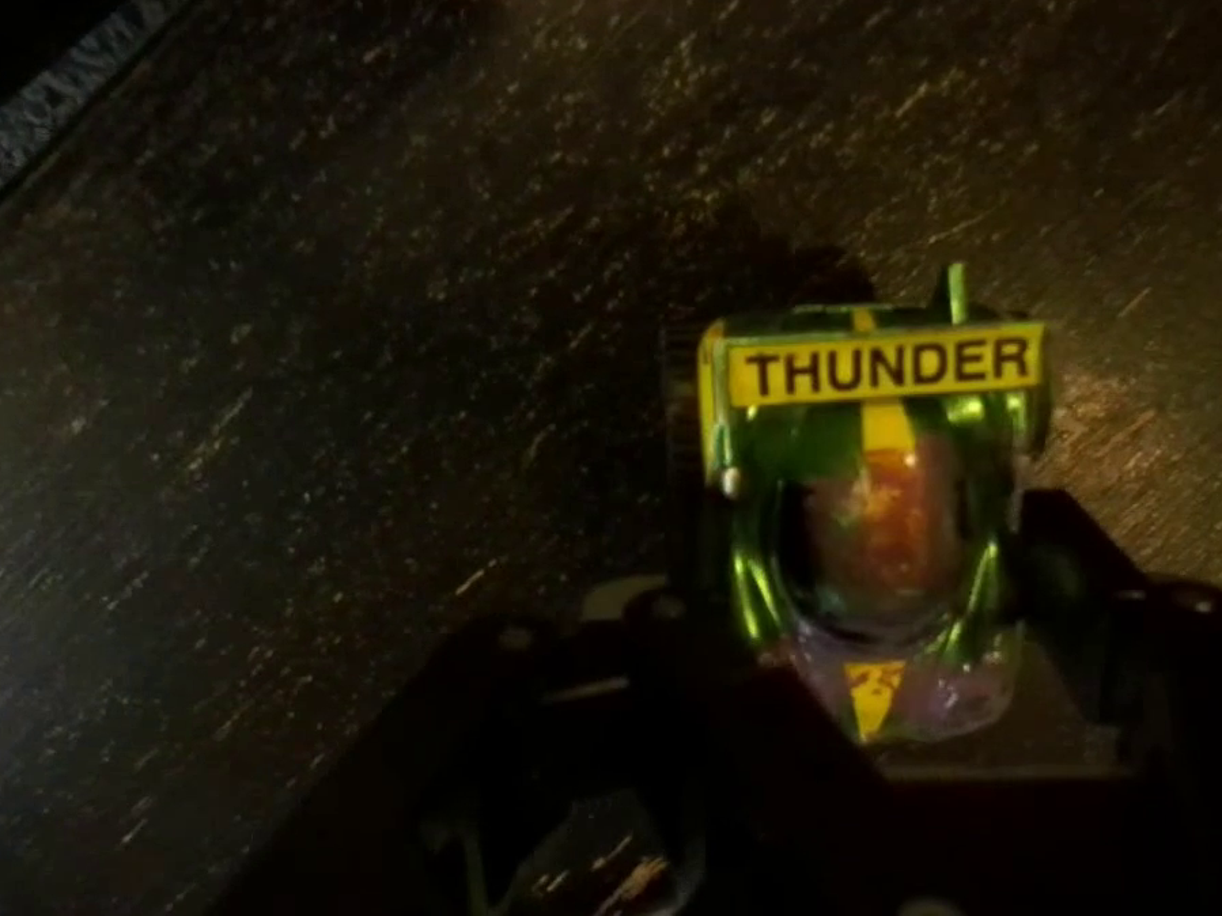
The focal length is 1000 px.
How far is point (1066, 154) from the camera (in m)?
0.215
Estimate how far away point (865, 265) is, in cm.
21.6
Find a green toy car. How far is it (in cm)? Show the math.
Position in the image: (865, 408)
Opposite edges: (844, 306), (917, 740)
Size in pixels = √((917 - 844)² + (740 - 306)²) = 440 px
True size ≈ 7.2 cm
Depth = focal length · true size / size in pixels = 1000 · 7.2 / 440 = 16.4 cm
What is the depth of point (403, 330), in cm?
21.0
